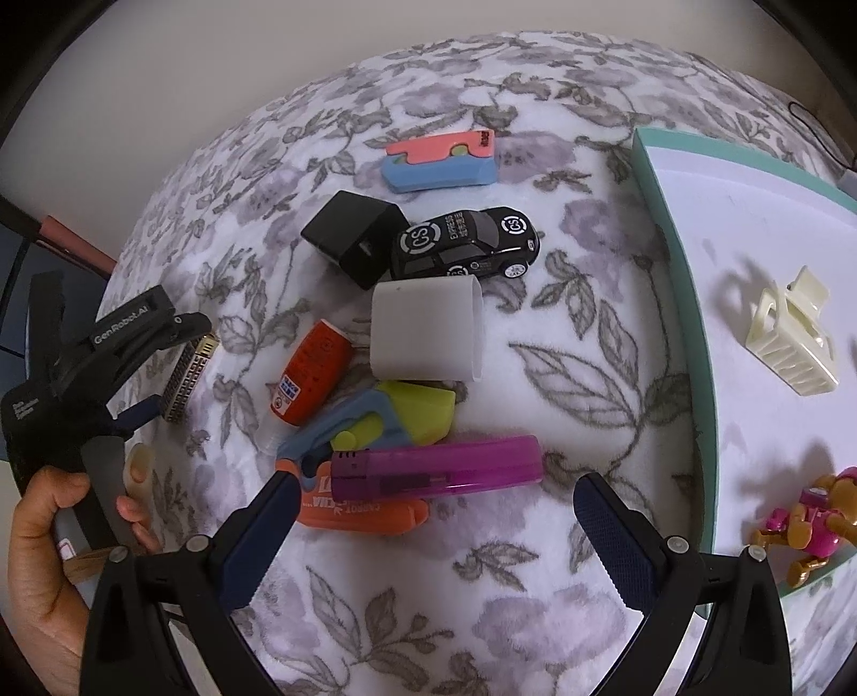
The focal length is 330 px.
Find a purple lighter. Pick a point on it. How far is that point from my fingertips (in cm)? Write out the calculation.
Where the fingertips would meet: at (437, 468), depth ≈ 12.9 cm
Purple lighter: at (489, 464), depth ≈ 11.7 cm
Ahead = object depth - fingertip depth = 11.7 - 12.9 = -1.2 cm
Right of the fingertips ≈ 1.9 cm
Down from the fingertips ≈ -0.4 cm
Straight-line distance = √(ahead² + right² + down²) = √((-1.2)² + 1.9² + (-0.4)²) = 2.3 cm
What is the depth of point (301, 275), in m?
0.192
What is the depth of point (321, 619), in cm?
13.5
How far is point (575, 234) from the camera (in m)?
0.144
